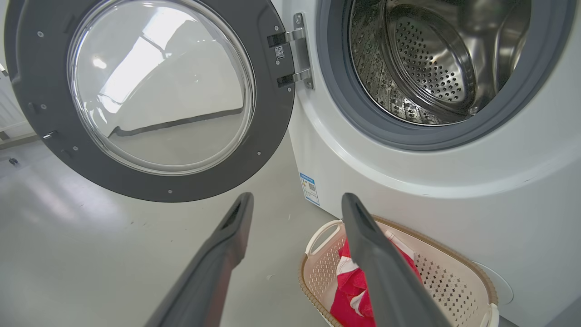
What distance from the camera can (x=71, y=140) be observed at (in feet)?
1.181

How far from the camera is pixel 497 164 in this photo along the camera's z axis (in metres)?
0.277

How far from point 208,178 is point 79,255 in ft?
2.490

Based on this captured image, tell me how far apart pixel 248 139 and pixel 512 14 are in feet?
1.943

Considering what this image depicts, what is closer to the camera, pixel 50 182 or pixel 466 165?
pixel 466 165

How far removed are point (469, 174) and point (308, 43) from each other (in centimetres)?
34.7

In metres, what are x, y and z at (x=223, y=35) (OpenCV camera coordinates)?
(-0.102, -0.195, 0.340)

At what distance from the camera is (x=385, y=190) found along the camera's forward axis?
431mm

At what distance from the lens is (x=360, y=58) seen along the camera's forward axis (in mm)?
535

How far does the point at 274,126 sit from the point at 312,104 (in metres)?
0.103

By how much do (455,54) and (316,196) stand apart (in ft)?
1.665

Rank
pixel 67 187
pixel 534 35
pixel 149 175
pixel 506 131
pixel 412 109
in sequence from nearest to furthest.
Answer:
pixel 534 35 → pixel 506 131 → pixel 149 175 → pixel 412 109 → pixel 67 187

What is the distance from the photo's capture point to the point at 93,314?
1.904 feet

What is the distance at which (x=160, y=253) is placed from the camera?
714 millimetres

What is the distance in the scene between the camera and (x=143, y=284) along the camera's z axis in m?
0.628

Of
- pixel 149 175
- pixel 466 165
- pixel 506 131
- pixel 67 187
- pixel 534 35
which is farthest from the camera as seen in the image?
pixel 67 187

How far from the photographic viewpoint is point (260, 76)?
0.419 metres

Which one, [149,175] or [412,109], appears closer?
[149,175]

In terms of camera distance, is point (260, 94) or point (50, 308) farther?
point (50, 308)

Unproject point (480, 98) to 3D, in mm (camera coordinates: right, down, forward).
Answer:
(473, -158, 537)

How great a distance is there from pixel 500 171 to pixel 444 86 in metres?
0.397

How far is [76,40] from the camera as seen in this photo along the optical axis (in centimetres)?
30.5

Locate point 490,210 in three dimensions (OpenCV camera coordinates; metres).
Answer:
(0.275, 0.065, 0.295)
